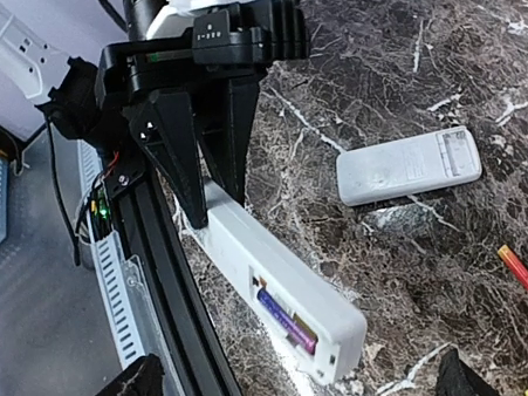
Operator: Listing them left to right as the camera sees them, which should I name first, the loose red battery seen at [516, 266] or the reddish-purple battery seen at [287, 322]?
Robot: the reddish-purple battery
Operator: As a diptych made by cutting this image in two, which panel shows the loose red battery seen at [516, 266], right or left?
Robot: right
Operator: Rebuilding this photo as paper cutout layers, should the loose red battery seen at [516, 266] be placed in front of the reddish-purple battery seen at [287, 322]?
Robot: no
